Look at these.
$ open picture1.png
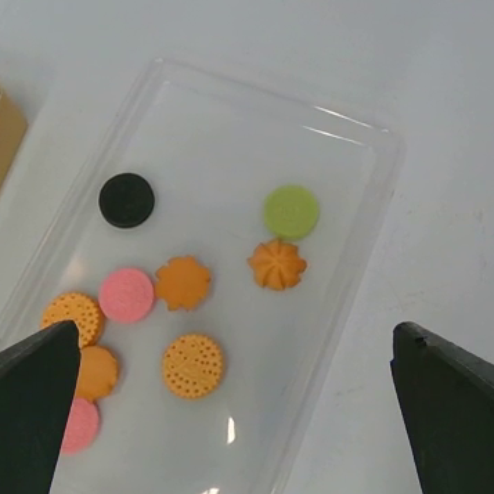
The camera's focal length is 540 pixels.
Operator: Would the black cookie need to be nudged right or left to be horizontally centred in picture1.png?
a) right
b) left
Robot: a) right
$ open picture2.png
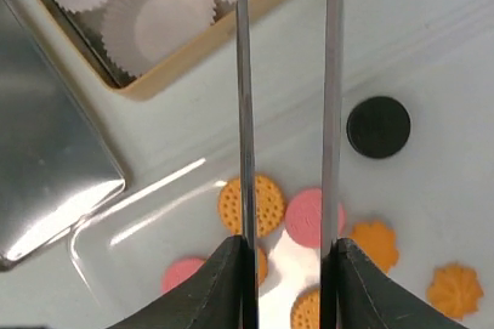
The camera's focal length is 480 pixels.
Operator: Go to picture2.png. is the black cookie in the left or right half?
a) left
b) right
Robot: b) right
